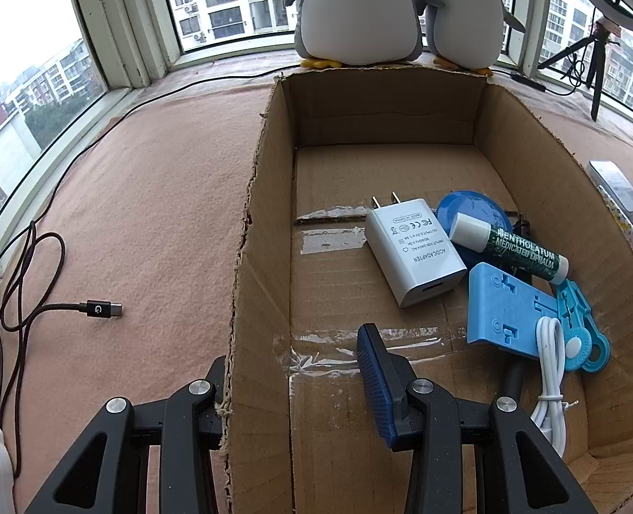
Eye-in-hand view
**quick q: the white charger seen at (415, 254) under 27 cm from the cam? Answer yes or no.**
yes

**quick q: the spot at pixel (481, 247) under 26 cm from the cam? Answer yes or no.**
yes

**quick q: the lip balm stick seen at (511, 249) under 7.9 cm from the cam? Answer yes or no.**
no

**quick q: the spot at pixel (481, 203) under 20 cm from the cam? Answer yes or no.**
yes

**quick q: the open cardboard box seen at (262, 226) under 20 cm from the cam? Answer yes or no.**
yes

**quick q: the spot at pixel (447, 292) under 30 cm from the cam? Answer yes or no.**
yes

